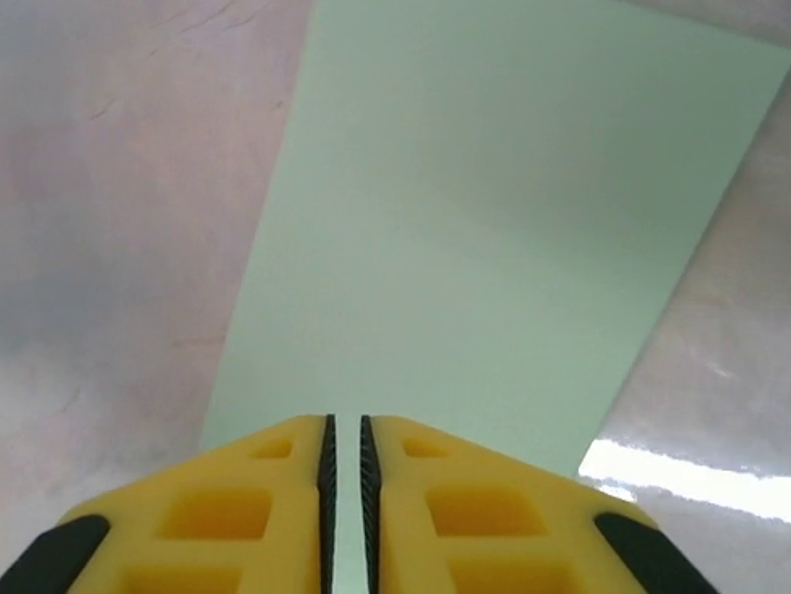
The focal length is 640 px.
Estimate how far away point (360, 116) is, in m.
0.149
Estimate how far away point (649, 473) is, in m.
0.124
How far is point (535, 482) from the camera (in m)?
0.068
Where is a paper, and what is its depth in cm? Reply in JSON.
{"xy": [513, 151], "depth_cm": 12.9}
